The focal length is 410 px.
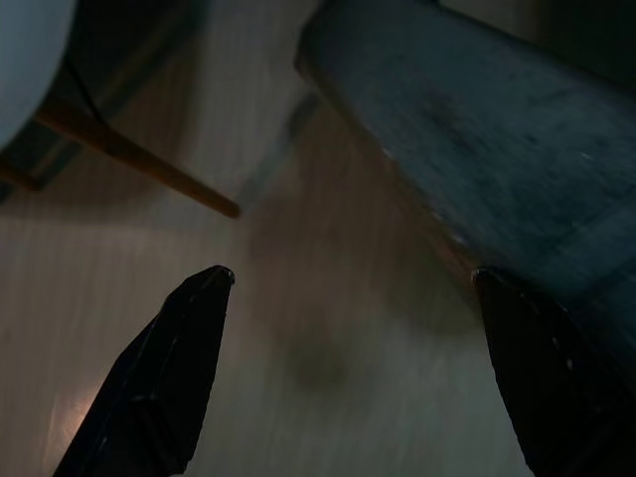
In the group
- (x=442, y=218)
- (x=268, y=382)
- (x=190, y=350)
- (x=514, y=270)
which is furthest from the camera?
(x=268, y=382)

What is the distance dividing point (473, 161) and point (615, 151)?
3.6cm

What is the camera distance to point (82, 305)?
2.131ft

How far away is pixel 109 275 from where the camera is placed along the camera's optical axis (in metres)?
0.637

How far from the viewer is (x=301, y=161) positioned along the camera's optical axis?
55.5 centimetres

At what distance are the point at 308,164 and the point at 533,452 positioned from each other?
49.9 centimetres

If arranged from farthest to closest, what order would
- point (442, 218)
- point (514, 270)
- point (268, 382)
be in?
point (268, 382)
point (442, 218)
point (514, 270)

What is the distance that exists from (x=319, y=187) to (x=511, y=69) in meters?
0.426

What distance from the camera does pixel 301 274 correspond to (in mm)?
549

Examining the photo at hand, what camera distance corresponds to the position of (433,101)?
14.0cm

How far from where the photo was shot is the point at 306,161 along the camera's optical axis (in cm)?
55.4

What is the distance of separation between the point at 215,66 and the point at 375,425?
54.8cm

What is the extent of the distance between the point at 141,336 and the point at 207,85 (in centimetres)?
57.8

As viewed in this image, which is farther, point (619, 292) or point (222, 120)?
point (222, 120)

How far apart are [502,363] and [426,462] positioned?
0.502 meters

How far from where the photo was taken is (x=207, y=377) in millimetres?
93

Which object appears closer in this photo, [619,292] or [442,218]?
[619,292]

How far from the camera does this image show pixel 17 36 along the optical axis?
0.189 m

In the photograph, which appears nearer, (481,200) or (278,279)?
(481,200)

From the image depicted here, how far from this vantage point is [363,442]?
1.736ft

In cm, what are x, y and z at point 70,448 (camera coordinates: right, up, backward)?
(-3.9, -3.3, -6.2)

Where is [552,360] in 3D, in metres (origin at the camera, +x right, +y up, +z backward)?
(0.043, -0.023, -0.074)

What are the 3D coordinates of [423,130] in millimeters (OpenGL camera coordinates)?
(36, 37, -141)
